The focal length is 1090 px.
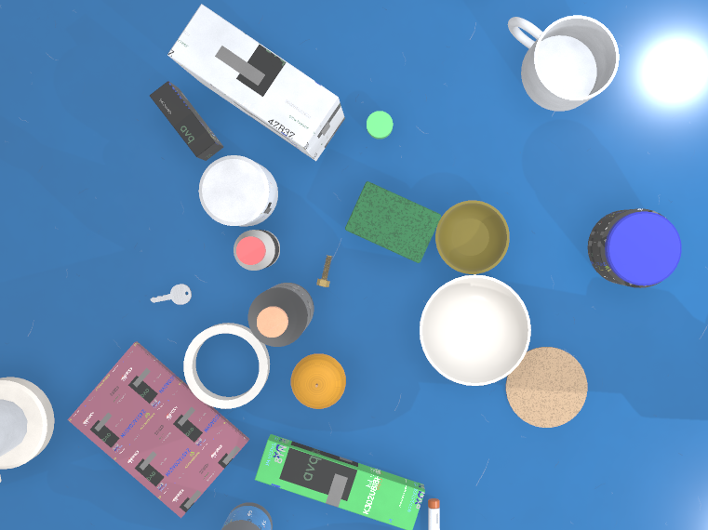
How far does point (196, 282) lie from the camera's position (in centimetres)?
125.5

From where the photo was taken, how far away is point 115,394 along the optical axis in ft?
4.094

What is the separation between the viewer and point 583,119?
1239 millimetres

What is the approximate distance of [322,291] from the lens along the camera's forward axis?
1.252 meters

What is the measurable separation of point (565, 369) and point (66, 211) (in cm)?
59.9

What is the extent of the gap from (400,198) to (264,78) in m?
0.240

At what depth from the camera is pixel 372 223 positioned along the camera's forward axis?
121.1cm

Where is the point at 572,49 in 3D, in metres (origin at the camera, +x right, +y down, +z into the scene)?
(0.247, -0.243, 1.233)

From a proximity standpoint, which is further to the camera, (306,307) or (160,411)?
(160,411)

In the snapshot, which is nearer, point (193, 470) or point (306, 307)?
point (306, 307)

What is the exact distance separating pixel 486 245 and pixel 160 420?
422mm

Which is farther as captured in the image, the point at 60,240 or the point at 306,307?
the point at 60,240

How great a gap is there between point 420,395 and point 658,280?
29.7 cm

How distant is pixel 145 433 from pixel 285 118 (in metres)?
0.428

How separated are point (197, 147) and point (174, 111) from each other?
4.7 cm

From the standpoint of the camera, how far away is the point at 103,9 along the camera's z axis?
1.248m

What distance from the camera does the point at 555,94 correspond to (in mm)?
1135

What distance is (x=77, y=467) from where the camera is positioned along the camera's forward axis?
126.5cm

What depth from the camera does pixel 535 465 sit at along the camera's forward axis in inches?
49.33

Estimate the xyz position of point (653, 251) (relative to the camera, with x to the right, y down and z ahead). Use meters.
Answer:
(0.315, -0.014, 1.145)

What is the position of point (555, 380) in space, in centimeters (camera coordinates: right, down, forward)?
(23.0, 13.2, 124.5)
